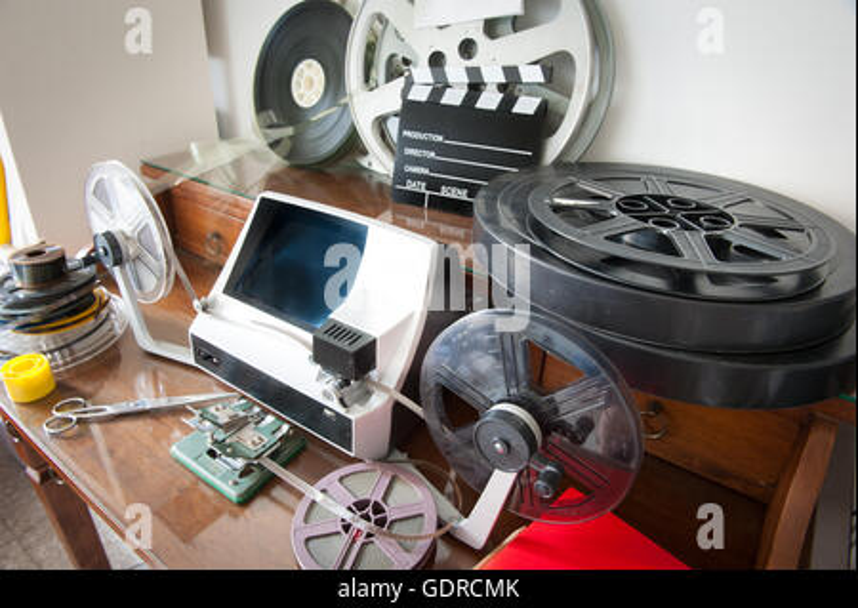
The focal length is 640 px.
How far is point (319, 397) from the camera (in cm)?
52.1
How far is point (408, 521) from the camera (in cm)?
48.0
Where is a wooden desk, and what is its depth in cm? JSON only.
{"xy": [675, 460], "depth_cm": 54.8}
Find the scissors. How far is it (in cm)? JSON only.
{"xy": [103, 412], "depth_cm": 57.5}
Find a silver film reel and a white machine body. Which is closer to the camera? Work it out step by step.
Silver film reel: pixel (372, 507), depth ≈ 48.9 cm
White machine body: pixel (286, 330), depth ≈ 57.3 cm
Depths: 48.9 < 57.3
Closer to the camera: silver film reel
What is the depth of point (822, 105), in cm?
31.3
